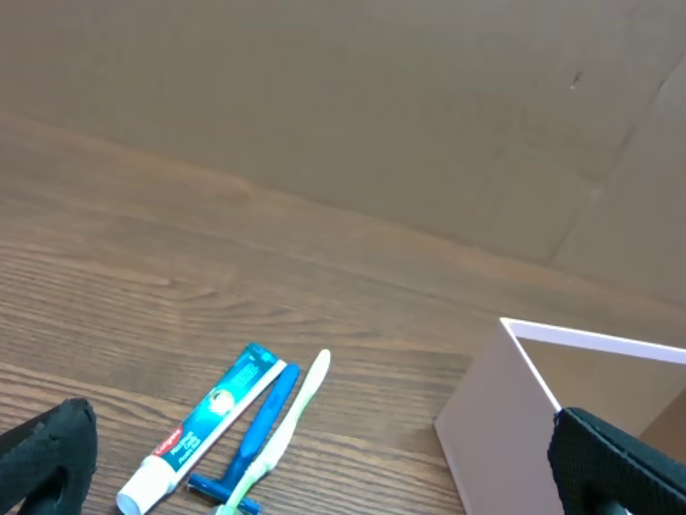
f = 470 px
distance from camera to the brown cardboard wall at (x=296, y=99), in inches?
21.5

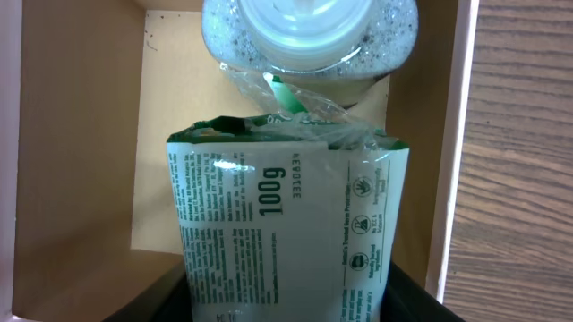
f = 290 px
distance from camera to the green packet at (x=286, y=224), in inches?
2.6

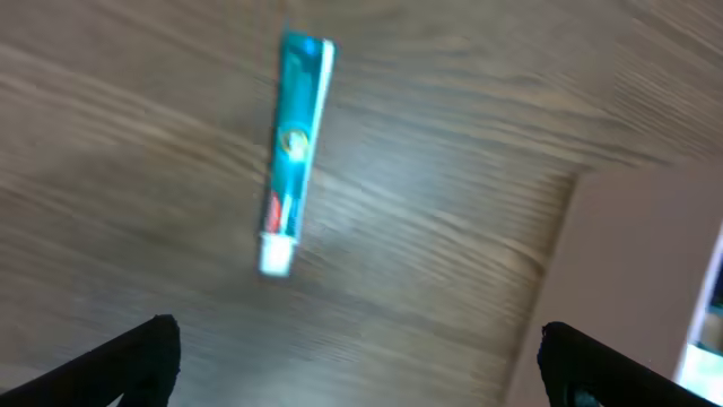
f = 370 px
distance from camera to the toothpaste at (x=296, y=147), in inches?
8.7

